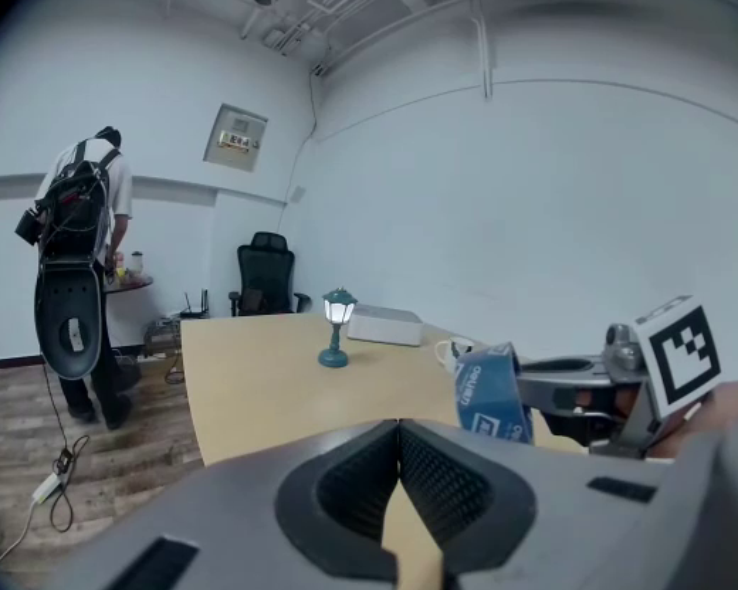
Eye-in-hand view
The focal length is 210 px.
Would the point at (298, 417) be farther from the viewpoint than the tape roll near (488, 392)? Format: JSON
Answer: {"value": true}
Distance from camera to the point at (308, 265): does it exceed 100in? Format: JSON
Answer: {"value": false}
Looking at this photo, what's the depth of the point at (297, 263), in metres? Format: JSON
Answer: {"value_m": 2.028}
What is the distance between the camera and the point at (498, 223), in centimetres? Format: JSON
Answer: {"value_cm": 83.9}
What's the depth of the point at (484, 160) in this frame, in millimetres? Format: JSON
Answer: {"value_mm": 866}
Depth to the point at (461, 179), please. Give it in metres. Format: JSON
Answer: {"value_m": 0.952}
